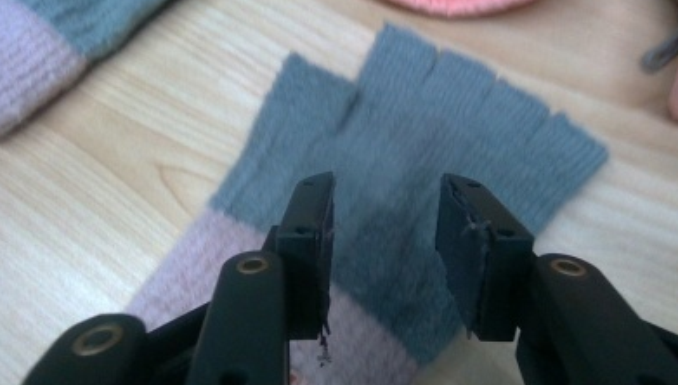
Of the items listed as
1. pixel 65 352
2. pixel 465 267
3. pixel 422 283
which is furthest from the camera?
pixel 422 283

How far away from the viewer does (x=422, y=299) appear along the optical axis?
4.68 inches

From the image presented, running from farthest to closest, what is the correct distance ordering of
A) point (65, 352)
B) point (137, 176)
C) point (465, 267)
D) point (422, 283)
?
point (137, 176) > point (422, 283) > point (465, 267) > point (65, 352)

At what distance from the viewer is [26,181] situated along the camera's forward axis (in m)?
0.151

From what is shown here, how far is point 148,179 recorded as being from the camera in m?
0.147

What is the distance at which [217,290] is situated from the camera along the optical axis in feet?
0.211

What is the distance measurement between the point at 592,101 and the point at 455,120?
6.2 cm

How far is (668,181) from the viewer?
0.131 m

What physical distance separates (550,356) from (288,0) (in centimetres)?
17.2

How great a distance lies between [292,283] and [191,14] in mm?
154

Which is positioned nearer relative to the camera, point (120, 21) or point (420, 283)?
point (420, 283)

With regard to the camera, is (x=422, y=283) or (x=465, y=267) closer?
(x=465, y=267)

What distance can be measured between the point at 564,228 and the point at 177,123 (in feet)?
0.500

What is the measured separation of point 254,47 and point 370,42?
51 millimetres

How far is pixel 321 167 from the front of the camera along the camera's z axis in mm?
135

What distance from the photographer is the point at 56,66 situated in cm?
15.4

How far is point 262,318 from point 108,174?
0.124m

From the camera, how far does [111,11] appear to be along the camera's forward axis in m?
0.164

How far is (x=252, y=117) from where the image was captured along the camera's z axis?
0.154 m

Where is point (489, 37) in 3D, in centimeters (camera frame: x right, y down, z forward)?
(6.5, -6.6, 15.8)

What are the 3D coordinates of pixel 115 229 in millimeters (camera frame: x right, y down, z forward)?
(-83, 14, 141)

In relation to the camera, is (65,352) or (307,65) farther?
(307,65)

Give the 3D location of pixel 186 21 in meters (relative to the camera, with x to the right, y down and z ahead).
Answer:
(-0.070, -0.079, 0.174)
